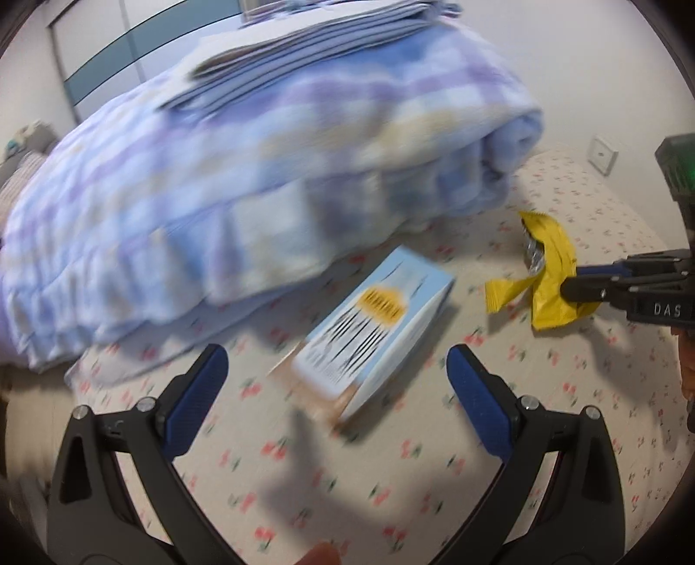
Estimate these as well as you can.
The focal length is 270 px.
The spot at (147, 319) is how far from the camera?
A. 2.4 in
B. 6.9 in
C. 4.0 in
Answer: B. 6.9 in
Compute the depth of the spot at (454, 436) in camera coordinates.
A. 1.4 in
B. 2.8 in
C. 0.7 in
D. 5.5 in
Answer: D. 5.5 in
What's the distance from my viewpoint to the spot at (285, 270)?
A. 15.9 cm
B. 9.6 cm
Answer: A. 15.9 cm
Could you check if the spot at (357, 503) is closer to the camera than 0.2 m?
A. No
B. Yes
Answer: B. Yes
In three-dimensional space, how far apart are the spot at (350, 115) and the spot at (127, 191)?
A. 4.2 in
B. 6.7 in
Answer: B. 6.7 in
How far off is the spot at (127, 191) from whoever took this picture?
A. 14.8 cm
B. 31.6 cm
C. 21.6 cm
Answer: A. 14.8 cm
